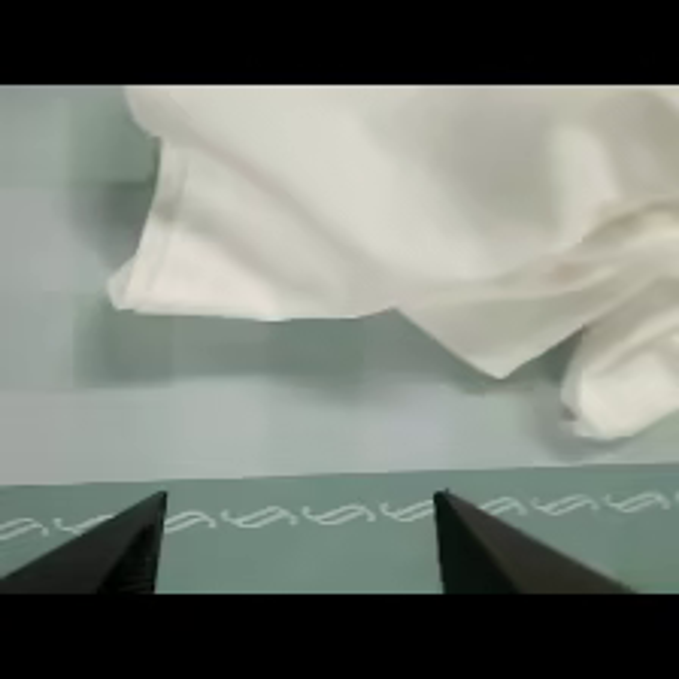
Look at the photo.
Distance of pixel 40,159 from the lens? That's 27.8 centimeters.
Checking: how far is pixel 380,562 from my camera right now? Somewhere near 33.1 centimeters.
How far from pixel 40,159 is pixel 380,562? Just about 23.2 centimeters.
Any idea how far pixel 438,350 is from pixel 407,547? About 9.6 centimeters, straight-line.
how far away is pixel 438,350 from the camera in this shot I'd say 31.3 centimeters.
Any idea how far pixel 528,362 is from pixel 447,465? The distance is about 6.1 centimeters.
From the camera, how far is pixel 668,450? Close to 33.7 centimeters.
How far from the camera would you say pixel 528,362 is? Its depth is about 31.8 centimeters.
